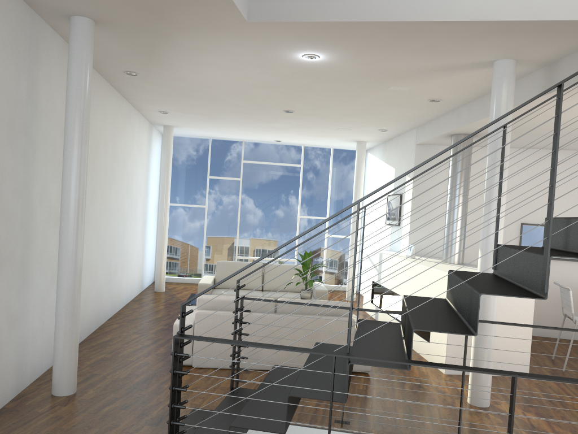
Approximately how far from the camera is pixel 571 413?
137 inches

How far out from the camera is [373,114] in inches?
217

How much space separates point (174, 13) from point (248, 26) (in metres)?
0.45

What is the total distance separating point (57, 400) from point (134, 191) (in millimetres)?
3578

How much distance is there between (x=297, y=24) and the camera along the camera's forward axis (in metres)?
3.03

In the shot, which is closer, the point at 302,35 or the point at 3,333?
the point at 3,333

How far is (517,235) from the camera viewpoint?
5.93m

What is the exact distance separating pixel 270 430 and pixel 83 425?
1295mm

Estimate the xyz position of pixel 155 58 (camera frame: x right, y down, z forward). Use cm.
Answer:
(-105, -134, 392)

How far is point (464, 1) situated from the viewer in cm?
281

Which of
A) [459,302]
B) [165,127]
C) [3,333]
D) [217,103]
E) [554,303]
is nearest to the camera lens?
[459,302]

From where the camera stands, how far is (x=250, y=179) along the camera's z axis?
8.39m

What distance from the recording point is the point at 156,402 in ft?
10.5

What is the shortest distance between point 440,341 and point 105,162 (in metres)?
3.55

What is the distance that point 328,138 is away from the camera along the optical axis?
739cm

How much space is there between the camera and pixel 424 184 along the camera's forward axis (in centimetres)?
611

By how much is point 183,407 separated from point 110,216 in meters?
3.50

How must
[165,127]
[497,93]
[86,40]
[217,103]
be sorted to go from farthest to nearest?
[165,127] → [217,103] → [497,93] → [86,40]

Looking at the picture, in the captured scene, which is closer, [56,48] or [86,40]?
[86,40]

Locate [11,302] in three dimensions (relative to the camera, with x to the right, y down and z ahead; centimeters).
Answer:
(-167, 43, 301)

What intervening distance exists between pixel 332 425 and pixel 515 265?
145 centimetres

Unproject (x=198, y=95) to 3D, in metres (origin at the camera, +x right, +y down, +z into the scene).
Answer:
(-0.93, -1.38, 5.14)
